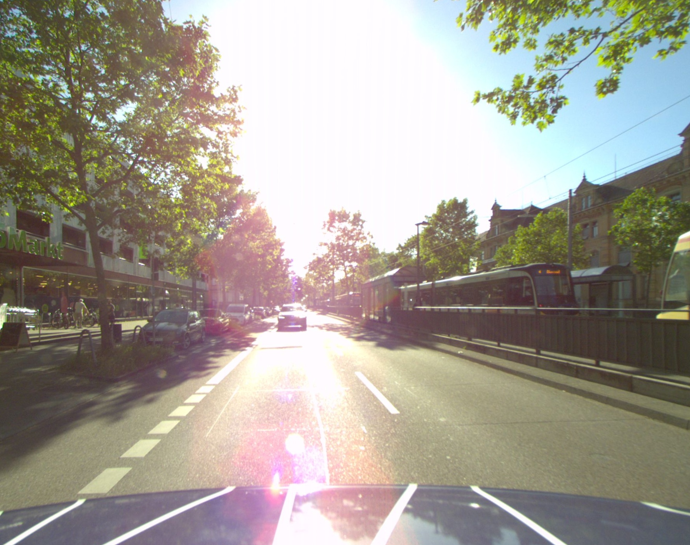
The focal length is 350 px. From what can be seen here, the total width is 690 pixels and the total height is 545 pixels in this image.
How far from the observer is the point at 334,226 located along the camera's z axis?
3663 centimetres

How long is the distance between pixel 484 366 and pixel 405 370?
1.74m

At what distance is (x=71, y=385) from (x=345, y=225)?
3184cm

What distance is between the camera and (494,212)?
245 ft

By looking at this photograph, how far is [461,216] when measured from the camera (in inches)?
1501

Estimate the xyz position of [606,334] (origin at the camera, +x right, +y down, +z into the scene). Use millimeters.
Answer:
(4073, 1023, 6225)

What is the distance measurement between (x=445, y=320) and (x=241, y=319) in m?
19.2

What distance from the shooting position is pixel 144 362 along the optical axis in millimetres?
8205

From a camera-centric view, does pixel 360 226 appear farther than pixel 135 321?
Yes

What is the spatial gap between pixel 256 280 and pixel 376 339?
27.3m

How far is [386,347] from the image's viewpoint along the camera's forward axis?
521 inches

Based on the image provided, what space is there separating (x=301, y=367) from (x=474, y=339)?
4853 mm

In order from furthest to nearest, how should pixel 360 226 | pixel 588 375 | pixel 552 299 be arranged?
pixel 360 226
pixel 552 299
pixel 588 375

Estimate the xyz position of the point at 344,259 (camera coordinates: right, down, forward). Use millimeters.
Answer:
(-342, -1182, 35110)

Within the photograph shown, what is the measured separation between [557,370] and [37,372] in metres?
11.6

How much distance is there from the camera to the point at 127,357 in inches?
330

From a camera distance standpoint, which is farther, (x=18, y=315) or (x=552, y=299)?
(x=552, y=299)

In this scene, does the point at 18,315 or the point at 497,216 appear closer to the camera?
the point at 18,315

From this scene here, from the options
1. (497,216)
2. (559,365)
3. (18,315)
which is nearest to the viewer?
(559,365)

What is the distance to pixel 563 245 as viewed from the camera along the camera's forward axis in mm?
41402

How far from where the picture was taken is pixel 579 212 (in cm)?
5621

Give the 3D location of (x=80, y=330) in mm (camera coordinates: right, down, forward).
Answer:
(-14975, 3198, 17812)

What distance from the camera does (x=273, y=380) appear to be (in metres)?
7.63
